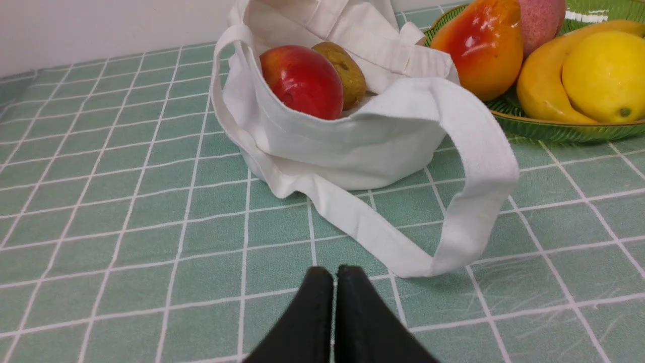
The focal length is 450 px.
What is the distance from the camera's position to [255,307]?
282mm

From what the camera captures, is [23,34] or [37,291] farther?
[23,34]

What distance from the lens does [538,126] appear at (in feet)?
1.117

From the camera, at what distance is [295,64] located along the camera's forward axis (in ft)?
1.087

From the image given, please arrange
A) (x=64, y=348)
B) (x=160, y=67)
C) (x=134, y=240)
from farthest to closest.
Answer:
(x=160, y=67) → (x=134, y=240) → (x=64, y=348)

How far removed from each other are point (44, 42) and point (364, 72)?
0.417 meters

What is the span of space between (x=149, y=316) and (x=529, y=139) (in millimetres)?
309

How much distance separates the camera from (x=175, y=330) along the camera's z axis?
277mm

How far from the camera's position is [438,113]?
0.208m

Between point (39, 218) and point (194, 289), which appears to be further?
point (39, 218)

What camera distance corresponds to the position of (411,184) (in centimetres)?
34.5

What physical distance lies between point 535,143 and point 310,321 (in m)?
0.331

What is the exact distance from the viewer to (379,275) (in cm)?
28.9

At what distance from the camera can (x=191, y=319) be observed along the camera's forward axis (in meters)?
0.281

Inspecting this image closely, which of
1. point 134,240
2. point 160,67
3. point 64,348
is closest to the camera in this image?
point 64,348

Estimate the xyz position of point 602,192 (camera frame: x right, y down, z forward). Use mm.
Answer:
(195, 4, 320)

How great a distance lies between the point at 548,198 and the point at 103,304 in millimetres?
309

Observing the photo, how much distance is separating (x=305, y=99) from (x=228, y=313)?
0.155m

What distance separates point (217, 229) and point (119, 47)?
0.367 m

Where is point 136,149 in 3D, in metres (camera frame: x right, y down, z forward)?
(-0.172, -0.035, 0.420)

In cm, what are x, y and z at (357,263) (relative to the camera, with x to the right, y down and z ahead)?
(2.1, 5.0, 29.7)

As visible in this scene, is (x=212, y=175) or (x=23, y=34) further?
(x=23, y=34)

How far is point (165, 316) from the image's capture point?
28.4 centimetres
